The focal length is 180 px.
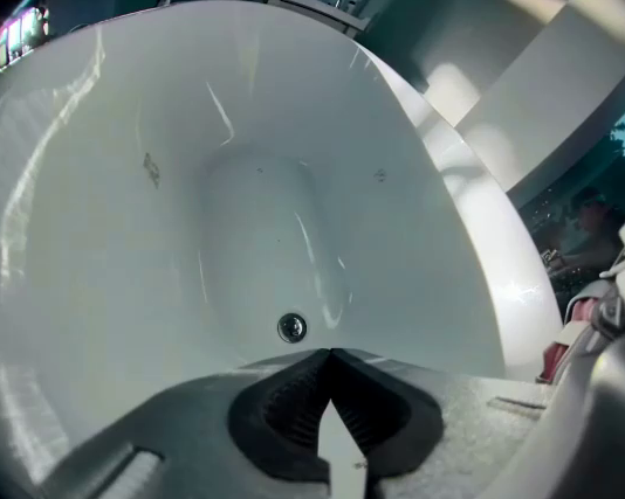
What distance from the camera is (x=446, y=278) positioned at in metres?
0.279

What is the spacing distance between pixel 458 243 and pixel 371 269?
213mm

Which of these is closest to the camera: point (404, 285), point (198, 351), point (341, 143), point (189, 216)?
point (198, 351)

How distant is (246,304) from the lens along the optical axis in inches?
14.96

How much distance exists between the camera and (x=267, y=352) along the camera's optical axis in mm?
337

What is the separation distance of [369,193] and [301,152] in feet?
1.159

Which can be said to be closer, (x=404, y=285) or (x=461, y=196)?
(x=461, y=196)

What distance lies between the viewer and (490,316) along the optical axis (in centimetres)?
19.3

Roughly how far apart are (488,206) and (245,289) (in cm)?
52.3

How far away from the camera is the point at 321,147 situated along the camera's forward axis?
0.592m

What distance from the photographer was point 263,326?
1.202ft

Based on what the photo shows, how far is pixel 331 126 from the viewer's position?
1.743 feet

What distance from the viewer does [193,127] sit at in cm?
44.4

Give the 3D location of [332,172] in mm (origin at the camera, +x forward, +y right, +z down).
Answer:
(570, 65, -261)

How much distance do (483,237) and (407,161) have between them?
0.248 metres

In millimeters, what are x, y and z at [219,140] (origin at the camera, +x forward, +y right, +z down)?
(541, -327, -381)

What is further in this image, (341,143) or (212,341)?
(341,143)

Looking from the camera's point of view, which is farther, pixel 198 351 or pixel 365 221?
pixel 365 221

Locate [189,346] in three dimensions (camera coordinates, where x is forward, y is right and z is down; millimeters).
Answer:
(282, -246, 183)

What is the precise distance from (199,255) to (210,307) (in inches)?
5.15

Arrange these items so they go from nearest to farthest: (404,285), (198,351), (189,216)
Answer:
(198,351), (404,285), (189,216)

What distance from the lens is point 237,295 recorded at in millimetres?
384

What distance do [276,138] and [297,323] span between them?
635 millimetres
